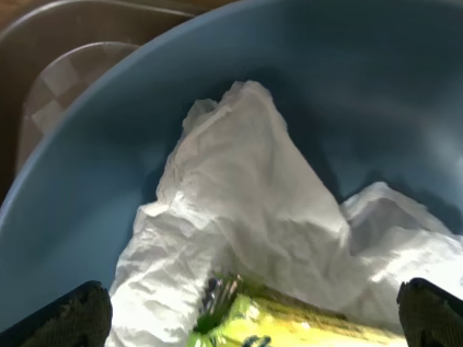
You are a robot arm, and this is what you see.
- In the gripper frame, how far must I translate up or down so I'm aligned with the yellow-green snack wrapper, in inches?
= down by 0.8
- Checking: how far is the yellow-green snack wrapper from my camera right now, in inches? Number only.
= 4.3
